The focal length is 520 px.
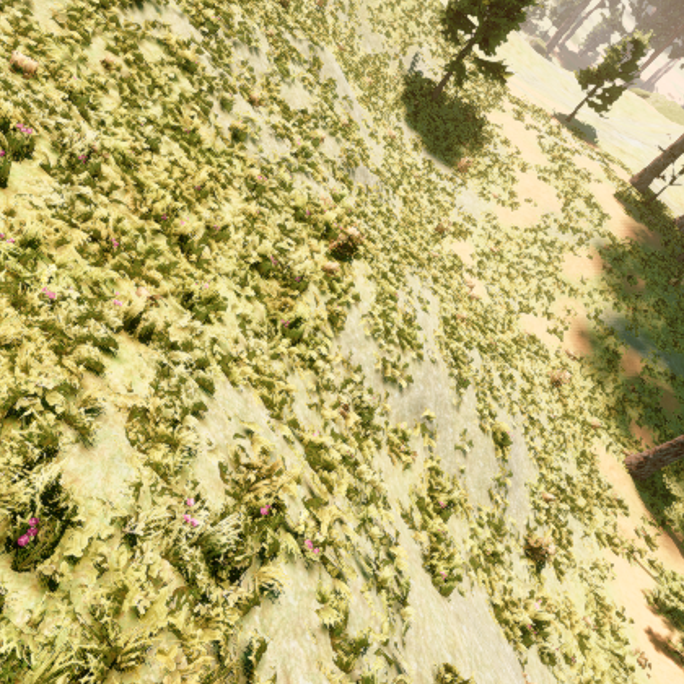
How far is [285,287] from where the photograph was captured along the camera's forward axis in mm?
9122

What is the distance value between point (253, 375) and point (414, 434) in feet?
18.1

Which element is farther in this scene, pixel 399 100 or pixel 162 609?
pixel 399 100

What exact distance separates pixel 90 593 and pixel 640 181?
118 ft

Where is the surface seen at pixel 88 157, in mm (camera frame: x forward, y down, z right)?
(6551, -2522, -3454)

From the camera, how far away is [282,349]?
775cm

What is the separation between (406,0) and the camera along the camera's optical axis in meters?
28.1

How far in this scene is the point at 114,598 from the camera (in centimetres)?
303

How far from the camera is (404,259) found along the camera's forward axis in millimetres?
14459

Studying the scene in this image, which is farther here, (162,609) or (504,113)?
(504,113)

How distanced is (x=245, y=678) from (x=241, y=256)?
6.14 metres

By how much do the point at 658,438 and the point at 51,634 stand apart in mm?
24350

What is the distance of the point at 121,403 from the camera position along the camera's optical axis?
3.98 meters

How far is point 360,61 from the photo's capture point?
23.6 m

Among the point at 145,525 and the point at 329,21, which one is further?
the point at 329,21

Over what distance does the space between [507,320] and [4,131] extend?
1916 centimetres

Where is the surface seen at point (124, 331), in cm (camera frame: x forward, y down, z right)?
(482, -11, -210)

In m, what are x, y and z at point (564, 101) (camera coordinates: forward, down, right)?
(41.37, -19.16, 17.37)

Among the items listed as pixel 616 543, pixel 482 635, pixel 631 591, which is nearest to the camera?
pixel 482 635

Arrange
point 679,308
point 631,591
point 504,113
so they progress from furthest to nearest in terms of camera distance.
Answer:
point 504,113 > point 679,308 > point 631,591

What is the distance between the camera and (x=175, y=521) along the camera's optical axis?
3672mm

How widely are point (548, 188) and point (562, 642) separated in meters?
21.3

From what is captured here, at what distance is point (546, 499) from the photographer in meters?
16.0
